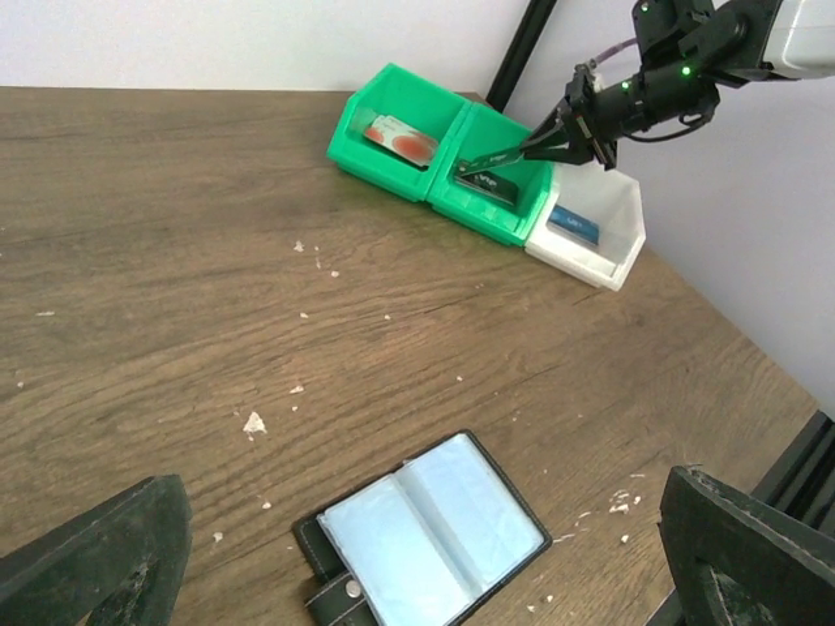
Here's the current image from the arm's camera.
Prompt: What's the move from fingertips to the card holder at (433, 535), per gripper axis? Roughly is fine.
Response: 1cm to the right, 20cm down and 17cm forward to get there.

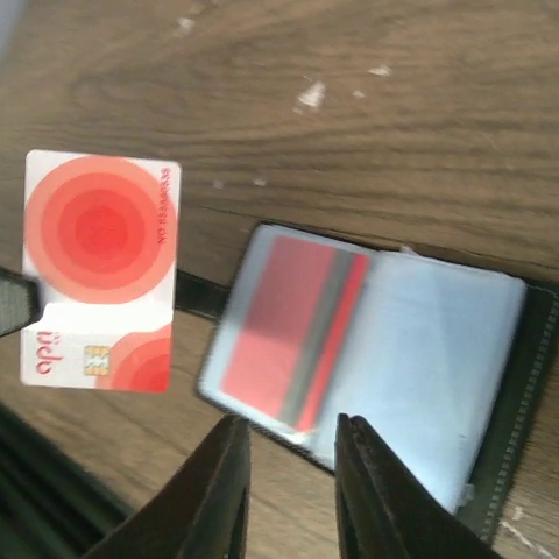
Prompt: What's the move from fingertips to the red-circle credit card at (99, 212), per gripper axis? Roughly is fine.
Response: 7cm to the left, 2cm up and 9cm forward to get there.

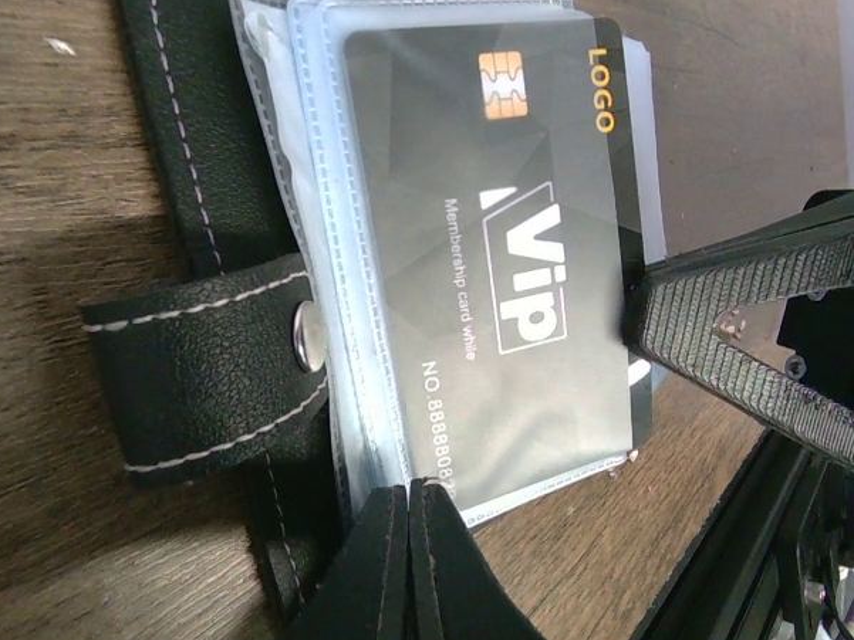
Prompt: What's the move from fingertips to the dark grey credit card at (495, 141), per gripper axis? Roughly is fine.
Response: 1cm to the right, 6cm up and 3cm forward to get there.

